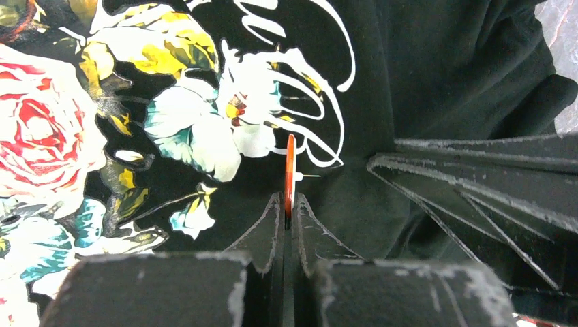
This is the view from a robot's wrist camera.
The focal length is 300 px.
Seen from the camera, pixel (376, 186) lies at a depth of 18.3cm.
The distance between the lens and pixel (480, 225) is 12.3cm.
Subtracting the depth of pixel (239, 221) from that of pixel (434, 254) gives 4.8cm.
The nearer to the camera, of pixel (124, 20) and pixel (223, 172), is pixel (124, 20).
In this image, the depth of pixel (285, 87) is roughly 14.6cm.
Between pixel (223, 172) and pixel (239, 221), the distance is 2.8cm.
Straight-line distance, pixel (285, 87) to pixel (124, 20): 7.2cm.
